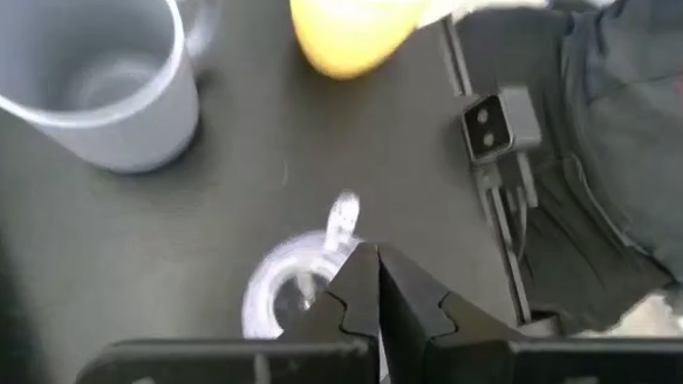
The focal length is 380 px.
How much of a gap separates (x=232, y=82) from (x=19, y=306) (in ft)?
0.591

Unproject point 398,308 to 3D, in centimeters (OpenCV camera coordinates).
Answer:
(1.2, 2.4, 7.6)

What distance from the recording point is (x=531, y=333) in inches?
10.33

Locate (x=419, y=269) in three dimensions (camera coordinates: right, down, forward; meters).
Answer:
(0.018, 0.018, 0.086)

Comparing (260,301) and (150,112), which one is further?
(260,301)

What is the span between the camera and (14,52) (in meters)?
0.178

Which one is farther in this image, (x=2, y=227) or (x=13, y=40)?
(x=2, y=227)

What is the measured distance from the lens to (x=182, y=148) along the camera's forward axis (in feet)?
0.788

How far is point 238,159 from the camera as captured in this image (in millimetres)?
252

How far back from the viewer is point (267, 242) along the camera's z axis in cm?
24.3

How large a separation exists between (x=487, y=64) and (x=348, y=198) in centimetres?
41.7

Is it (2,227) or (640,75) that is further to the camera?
(640,75)

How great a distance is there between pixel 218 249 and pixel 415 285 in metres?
0.182

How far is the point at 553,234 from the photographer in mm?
529

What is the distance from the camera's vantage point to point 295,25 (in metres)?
0.244

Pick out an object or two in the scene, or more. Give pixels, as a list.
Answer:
- handle (345, 212)

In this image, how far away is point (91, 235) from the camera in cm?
21.8

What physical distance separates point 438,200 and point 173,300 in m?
0.189
